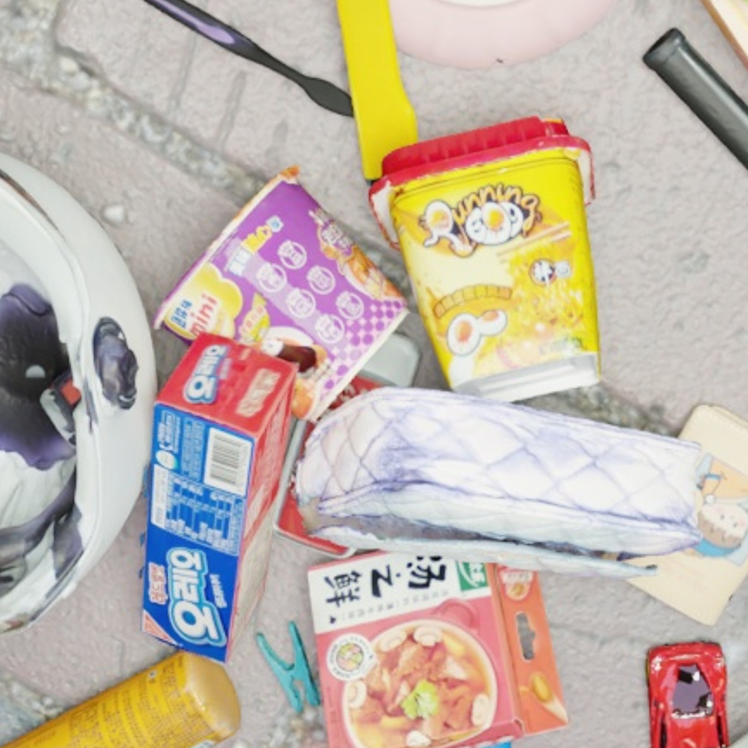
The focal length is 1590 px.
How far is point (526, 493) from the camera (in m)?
0.79
